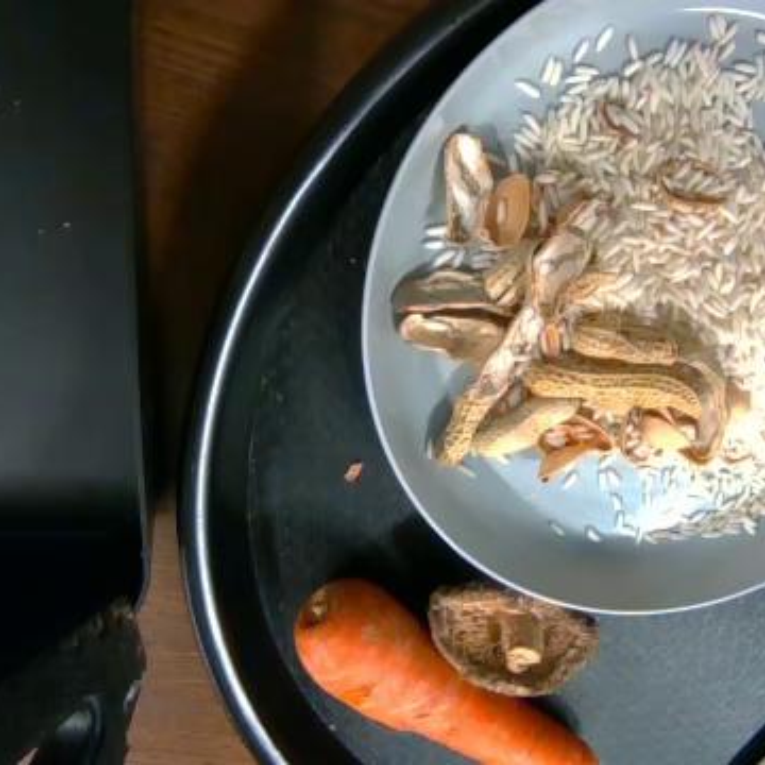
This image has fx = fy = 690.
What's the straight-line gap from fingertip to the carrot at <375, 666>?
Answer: roughly 4.7 in
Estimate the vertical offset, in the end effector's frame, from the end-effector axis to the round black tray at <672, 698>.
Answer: down 5.9 in
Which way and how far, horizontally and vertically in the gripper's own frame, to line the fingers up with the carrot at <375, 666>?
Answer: left 1.0 in and down 3.5 in
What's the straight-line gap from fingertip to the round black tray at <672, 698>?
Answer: roughly 8.0 in
